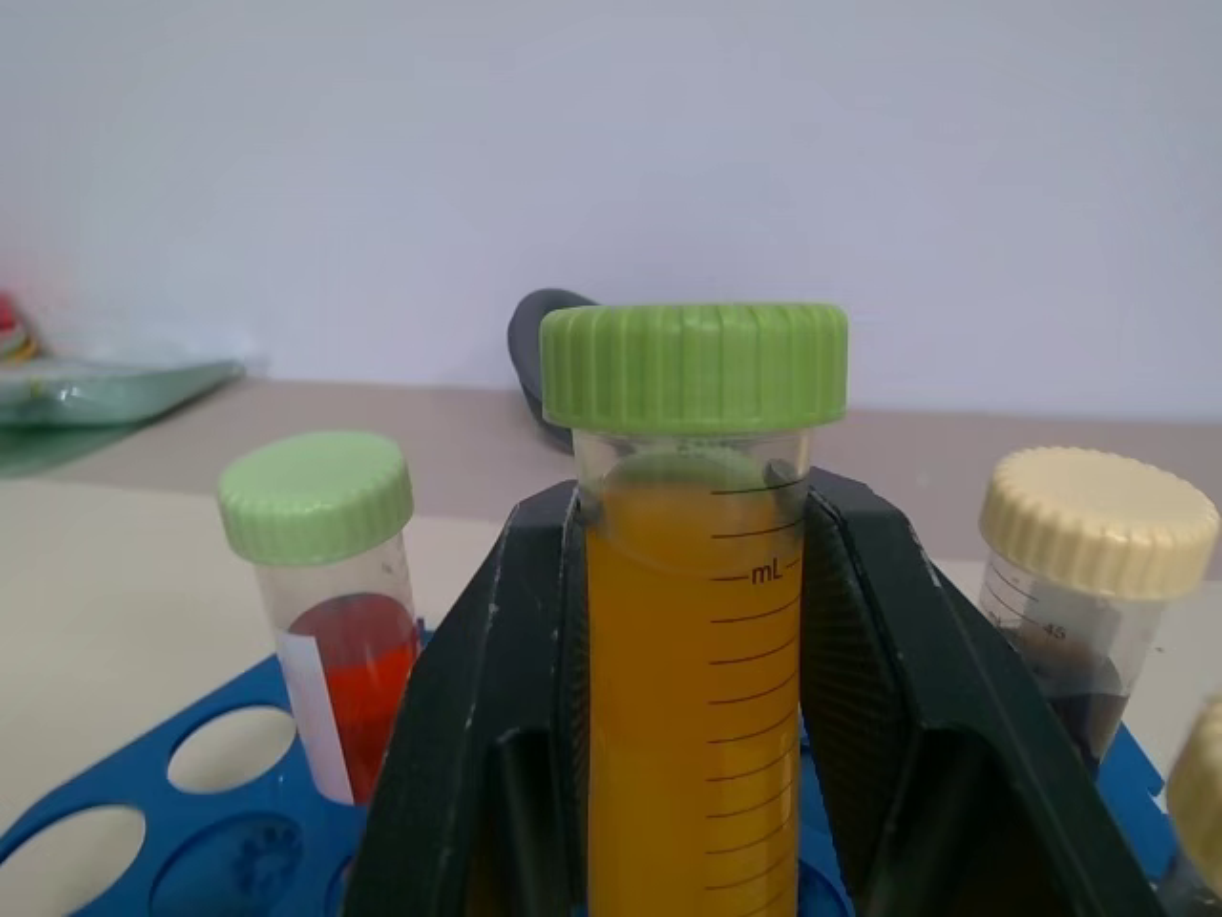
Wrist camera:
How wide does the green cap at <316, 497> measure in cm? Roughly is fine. approximately 3 centimetres
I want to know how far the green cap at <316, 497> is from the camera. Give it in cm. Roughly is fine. approximately 14 centimetres
